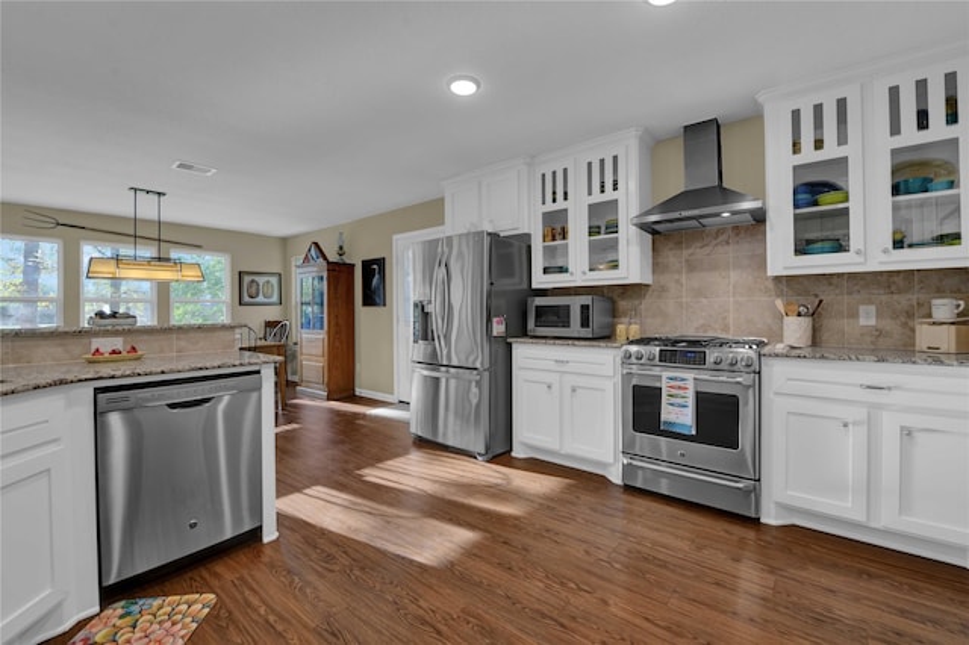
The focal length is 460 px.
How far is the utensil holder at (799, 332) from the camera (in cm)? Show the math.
Endpoints: (797, 316), (797, 347)
Actual span: about 19.2 cm
Span in pixels = 347 - 316 = 31 px
Distance = focal length * actual span / span in pixels = 460 * 19.2 / 31 = 284.9 cm
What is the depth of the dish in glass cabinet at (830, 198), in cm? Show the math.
Endpoints: (816, 200), (848, 195)
Actual span: about 18.2 cm
Span in pixels = sqrt((848 - 816)^2 + (200 - 195)^2) = 32 px
Distance = focal length * actual span / span in pixels = 460 * 18.2 / 32 = 261.6 cm
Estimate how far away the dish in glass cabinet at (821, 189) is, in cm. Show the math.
Endpoints: (793, 191), (839, 185)
Actual span: about 27.4 cm
Span in pixels = sqrt((839 - 793)^2 + (191 - 185)^2) = 46 px
Distance = focal length * actual span / span in pixels = 460 * 27.4 / 46 = 274.0 cm
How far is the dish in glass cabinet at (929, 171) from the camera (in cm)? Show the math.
Endpoints: (891, 170), (957, 168)
Actual span: about 34.3 cm
Span in pixels = sqrt((957 - 891)^2 + (170 - 168)^2) = 66 px
Distance = focal length * actual span / span in pixels = 460 * 34.3 / 66 = 239.1 cm
